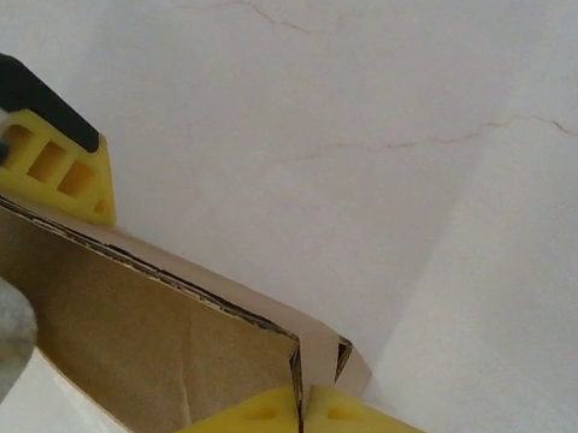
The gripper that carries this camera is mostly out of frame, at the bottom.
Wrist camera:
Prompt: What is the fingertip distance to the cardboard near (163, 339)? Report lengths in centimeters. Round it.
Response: 5 centimetres

